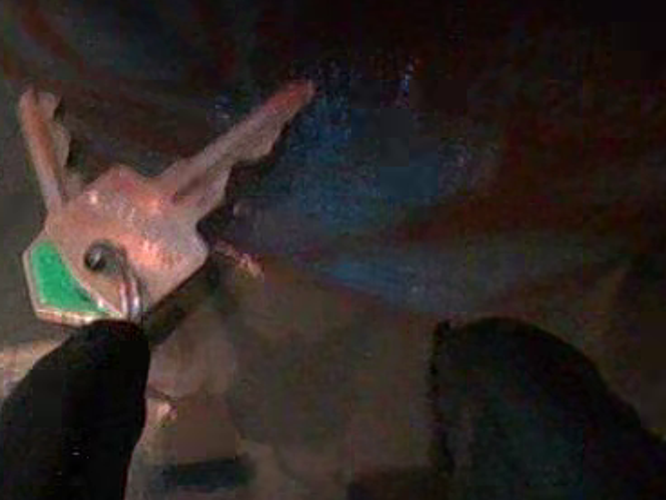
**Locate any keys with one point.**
(107, 238)

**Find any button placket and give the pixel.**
I don't see the button placket anywhere in the frame.

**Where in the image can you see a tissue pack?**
I don't see any tissue pack in this image.

